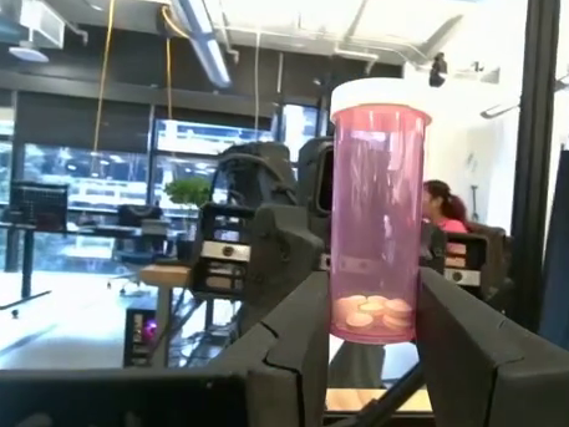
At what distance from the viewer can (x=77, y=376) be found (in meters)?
0.04

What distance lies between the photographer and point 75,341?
9.920 feet

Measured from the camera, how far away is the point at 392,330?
0.09 m

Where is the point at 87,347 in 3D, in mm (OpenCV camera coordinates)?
(-1347, 932, 2929)

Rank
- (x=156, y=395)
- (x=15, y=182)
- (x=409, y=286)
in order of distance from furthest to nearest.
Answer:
(x=15, y=182) → (x=409, y=286) → (x=156, y=395)

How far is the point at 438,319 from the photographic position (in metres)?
0.08

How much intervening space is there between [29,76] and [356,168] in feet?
16.17

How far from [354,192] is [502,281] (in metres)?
0.53

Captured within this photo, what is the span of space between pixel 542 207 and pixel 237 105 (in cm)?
408.0

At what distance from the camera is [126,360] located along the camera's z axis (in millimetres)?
2296

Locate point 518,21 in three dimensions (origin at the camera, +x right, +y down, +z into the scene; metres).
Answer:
(2.325, -1.912, 3.767)

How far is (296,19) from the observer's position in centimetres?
413.3

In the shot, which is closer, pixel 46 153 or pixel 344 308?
pixel 344 308

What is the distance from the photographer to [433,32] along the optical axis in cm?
418.7

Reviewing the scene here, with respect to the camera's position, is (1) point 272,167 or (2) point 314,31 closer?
(1) point 272,167

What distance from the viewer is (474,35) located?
4.08m

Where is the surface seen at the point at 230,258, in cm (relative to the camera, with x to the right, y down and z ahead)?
(-3.1, 2.7, 24.4)

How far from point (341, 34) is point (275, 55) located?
751 mm

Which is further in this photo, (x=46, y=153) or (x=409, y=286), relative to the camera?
(x=46, y=153)

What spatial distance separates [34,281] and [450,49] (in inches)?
191.05

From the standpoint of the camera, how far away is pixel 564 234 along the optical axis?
9.224 ft

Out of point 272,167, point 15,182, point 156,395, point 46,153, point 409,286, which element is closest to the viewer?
point 156,395

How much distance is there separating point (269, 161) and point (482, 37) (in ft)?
14.82
